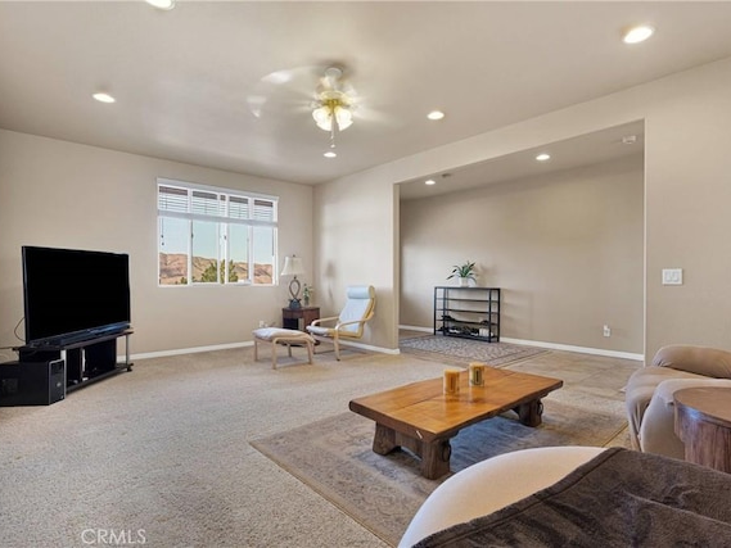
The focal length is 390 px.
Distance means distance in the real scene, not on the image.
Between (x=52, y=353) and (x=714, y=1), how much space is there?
211 inches

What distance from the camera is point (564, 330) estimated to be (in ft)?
18.4

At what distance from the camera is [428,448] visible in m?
2.02

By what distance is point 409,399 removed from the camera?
7.63 ft

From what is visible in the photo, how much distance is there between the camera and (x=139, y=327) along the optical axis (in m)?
4.98

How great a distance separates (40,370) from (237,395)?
154 centimetres

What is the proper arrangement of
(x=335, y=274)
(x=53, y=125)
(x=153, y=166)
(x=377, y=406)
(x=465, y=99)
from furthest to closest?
(x=335, y=274) > (x=153, y=166) > (x=53, y=125) > (x=465, y=99) > (x=377, y=406)

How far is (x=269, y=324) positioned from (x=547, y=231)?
4.47 m

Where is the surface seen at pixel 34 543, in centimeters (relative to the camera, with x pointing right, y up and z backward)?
(-129, -105, -156)

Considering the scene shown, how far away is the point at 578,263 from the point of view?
5494 mm

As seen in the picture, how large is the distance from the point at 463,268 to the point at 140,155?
4976mm

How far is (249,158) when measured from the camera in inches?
203

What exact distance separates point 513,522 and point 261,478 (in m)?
1.57

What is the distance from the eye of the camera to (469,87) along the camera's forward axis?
3.19 m

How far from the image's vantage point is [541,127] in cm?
372

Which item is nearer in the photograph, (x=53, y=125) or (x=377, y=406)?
(x=377, y=406)

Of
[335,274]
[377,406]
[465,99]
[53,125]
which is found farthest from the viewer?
[335,274]

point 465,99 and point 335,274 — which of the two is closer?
point 465,99

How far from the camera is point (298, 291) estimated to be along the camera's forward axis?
6.52m

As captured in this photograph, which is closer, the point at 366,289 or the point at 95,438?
the point at 95,438

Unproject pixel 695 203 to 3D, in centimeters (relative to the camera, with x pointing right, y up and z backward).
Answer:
(244, 52, -285)

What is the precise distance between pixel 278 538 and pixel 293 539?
0.20ft

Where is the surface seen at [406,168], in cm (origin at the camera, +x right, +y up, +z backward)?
(54, 138, -512)
